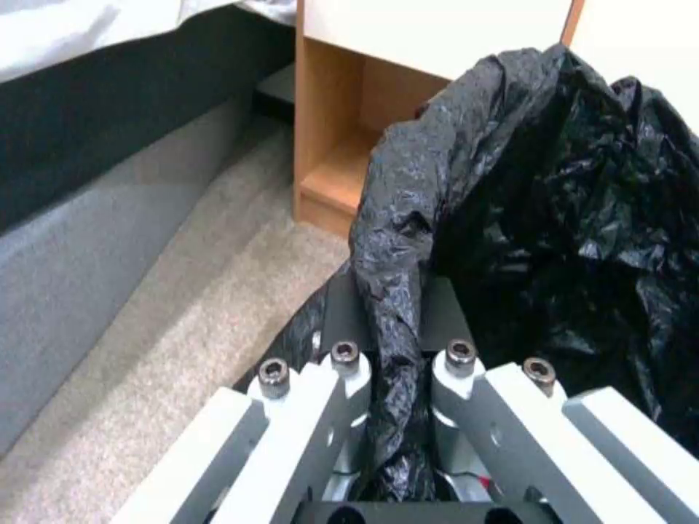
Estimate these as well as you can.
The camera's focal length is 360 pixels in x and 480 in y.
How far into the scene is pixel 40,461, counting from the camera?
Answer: 394 millimeters, roughly.
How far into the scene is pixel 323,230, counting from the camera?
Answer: 730 millimeters, roughly.
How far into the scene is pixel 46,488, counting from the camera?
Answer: 380 millimeters, roughly.
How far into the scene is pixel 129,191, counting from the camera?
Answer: 500 millimeters, roughly.
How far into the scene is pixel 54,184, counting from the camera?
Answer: 369 millimeters, roughly.
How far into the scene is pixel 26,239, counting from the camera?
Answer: 359 millimeters, roughly.
